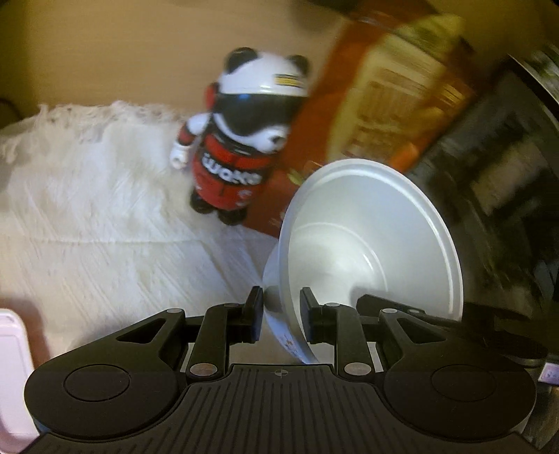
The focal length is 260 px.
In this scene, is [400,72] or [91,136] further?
[91,136]

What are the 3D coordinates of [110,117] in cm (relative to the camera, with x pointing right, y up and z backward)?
(-21.9, 14.7, -26.8)

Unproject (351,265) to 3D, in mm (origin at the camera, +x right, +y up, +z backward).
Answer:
(53, -27, -189)

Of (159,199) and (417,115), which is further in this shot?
(159,199)

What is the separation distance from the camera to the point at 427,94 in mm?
226

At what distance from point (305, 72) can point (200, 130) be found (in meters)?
0.127

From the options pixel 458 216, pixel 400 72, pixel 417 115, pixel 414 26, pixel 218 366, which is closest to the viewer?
pixel 218 366

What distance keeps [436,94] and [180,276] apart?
39.0cm

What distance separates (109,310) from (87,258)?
0.075 metres

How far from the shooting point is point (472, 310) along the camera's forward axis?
6.38 inches

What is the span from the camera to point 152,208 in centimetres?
33.2

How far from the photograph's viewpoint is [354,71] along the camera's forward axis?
0.573 feet

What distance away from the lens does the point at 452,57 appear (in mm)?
185

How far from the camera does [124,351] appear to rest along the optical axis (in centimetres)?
6.1

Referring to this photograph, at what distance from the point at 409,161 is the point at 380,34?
245mm

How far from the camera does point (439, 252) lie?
16.5 cm

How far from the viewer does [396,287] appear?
0.187 metres

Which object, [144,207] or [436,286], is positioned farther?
[144,207]

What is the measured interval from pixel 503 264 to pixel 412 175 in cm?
24.9

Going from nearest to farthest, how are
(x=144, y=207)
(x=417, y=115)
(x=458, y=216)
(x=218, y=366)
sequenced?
(x=218, y=366), (x=417, y=115), (x=144, y=207), (x=458, y=216)

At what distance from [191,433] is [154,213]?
338 millimetres

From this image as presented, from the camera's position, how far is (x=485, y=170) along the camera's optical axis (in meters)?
0.289

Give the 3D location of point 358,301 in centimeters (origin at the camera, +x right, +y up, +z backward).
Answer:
(6.0, -5.4, -18.6)
